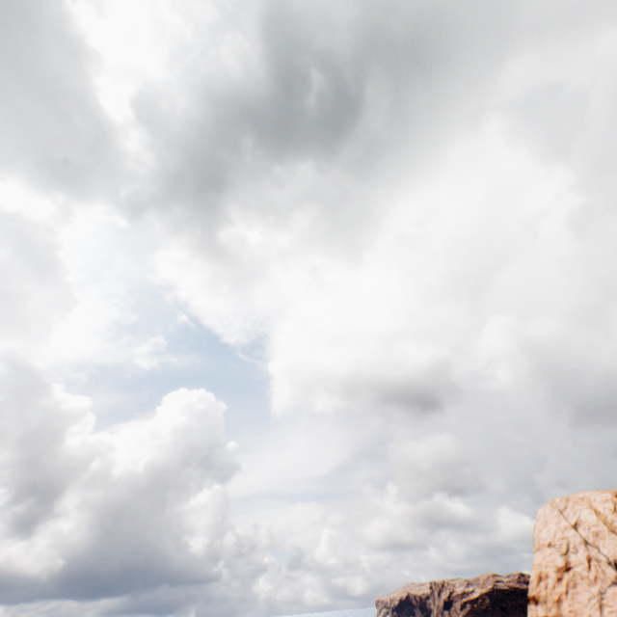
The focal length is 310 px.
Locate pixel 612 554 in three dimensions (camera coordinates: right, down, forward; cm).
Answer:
(5903, 4781, 5988)

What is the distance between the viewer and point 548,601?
212 feet

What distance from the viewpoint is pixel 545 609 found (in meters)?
64.1

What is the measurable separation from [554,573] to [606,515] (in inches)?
686

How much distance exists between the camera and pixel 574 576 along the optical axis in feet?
210

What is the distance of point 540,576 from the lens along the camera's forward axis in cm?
6788

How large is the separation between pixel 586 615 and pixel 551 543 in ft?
42.2

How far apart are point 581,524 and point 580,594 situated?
12.6 meters

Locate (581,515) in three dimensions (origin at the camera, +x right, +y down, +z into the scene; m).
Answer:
(60.74, 45.96, 68.56)

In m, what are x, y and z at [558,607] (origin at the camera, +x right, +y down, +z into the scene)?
(50.84, 60.83, 62.69)

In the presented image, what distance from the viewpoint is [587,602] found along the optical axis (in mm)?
59781

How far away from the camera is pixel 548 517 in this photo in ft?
244

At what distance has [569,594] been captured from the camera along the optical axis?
62.7 m

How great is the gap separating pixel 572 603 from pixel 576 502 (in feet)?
63.9

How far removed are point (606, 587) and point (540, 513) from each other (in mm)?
18448

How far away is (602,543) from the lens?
2452 inches

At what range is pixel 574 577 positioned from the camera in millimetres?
63750
